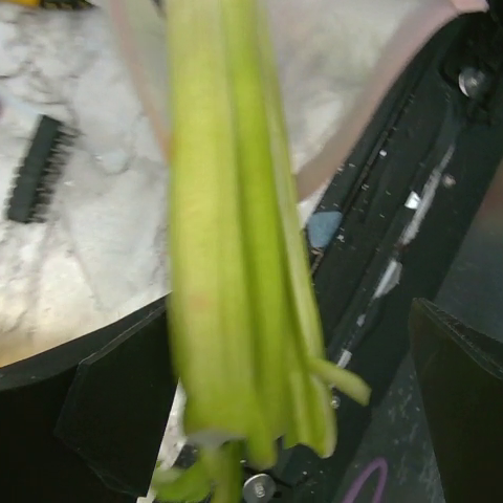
TCP lateral offset to the celery (centimeters; count right as positive):
-1.0
